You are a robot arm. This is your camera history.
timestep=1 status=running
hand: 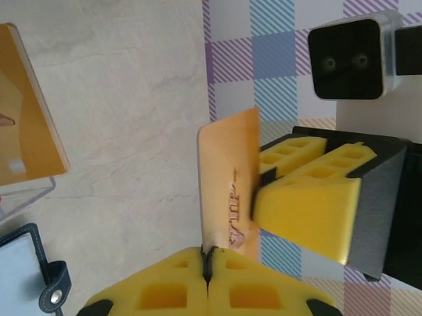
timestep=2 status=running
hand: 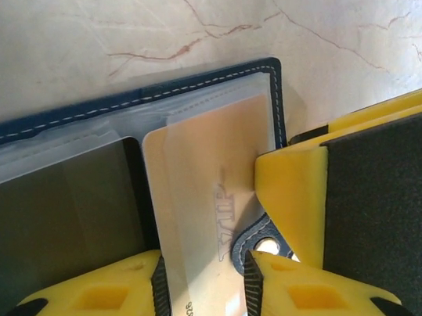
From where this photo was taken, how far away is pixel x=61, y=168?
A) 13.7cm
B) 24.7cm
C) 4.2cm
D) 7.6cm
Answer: D) 7.6cm
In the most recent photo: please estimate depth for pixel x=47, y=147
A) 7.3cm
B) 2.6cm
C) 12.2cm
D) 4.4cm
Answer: A) 7.3cm
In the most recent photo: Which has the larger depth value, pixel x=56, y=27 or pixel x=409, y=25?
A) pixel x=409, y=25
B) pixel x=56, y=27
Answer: A) pixel x=409, y=25
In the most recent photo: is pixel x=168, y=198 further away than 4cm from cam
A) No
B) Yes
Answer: B) Yes
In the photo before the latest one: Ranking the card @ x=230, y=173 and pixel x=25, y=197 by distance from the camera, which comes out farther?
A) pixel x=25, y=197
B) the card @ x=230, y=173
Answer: A) pixel x=25, y=197
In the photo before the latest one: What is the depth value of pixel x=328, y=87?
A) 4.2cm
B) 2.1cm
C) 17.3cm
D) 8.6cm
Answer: C) 17.3cm
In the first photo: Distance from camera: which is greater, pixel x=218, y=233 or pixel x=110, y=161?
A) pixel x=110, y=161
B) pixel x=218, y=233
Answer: A) pixel x=110, y=161
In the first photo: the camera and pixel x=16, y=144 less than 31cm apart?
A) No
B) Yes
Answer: B) Yes
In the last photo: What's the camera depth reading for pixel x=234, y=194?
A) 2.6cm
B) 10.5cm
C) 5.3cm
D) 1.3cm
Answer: B) 10.5cm
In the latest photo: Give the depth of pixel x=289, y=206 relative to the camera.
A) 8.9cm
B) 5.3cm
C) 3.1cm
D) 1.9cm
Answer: A) 8.9cm
